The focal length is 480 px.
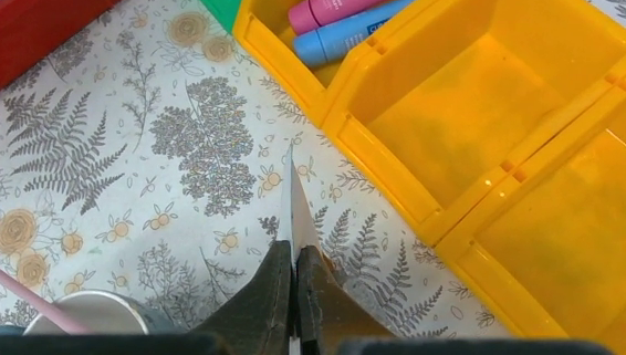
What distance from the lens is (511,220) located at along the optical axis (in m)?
0.351

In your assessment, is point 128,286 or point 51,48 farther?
point 51,48

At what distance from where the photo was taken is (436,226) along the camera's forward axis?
0.317m

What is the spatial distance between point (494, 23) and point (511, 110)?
72 millimetres

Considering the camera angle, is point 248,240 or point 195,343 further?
point 248,240

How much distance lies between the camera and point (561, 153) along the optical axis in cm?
28.8

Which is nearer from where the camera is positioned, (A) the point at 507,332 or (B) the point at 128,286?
(A) the point at 507,332

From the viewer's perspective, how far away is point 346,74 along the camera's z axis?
1.101 ft

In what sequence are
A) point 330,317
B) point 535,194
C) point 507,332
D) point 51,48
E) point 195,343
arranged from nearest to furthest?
point 195,343, point 330,317, point 507,332, point 535,194, point 51,48

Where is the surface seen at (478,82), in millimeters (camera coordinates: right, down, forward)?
(134, -77, 397)

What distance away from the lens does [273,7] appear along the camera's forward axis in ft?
1.322

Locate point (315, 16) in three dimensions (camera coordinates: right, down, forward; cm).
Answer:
(0.2, -13.3, 40.0)

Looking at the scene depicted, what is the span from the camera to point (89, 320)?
0.274 meters

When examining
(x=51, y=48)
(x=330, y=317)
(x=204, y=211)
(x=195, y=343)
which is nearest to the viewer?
(x=195, y=343)

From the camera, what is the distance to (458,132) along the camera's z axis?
383 mm

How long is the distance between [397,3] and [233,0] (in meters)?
0.134

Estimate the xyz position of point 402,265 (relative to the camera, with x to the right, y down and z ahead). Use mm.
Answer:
(65, 65, 352)

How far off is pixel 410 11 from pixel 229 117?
172mm

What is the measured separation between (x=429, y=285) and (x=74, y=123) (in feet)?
1.118

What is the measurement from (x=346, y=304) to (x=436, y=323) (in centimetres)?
26.5

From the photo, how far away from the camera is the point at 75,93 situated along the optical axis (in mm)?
445

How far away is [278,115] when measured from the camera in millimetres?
410

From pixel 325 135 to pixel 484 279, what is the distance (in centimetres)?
16.9
